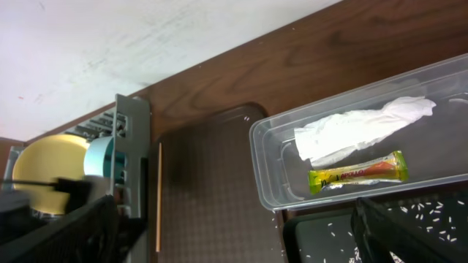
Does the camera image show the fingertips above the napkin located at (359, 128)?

No.

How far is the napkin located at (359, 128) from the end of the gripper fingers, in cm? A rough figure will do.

About 33 centimetres straight-line.

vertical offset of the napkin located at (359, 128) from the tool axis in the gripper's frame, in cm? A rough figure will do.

Move 7 centimetres down.

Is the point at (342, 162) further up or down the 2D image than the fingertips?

In the 2D image, the point at (342, 162) appears further up.

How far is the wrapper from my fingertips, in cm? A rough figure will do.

Roughly 32 centimetres.

